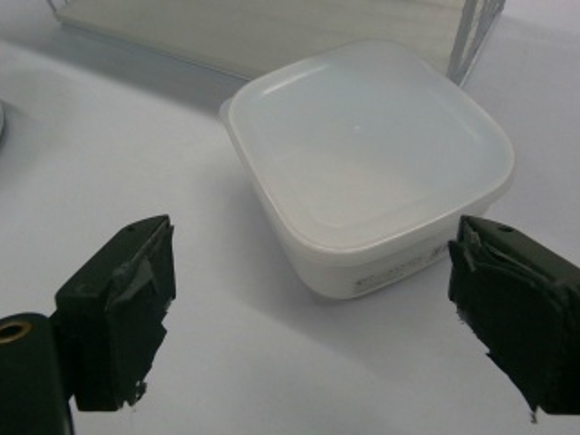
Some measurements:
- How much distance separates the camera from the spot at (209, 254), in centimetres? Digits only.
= 24.0
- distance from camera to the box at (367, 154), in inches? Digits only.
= 7.2
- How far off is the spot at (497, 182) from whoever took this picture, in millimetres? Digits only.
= 169
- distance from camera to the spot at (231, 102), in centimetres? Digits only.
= 21.8
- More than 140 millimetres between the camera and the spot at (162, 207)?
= Yes
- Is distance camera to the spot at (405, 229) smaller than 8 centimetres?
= No
